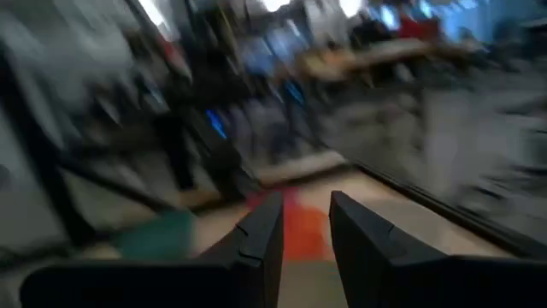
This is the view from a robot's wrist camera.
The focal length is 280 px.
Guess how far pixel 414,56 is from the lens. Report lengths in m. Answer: 2.61
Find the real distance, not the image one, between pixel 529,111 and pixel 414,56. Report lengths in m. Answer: 1.34
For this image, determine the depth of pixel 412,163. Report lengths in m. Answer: 2.36
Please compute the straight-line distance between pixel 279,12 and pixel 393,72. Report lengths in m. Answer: 1.30
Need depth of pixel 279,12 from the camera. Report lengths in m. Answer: 2.85
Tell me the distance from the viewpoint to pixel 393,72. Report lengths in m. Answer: 2.58
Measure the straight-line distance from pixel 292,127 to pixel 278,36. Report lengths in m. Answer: 0.97
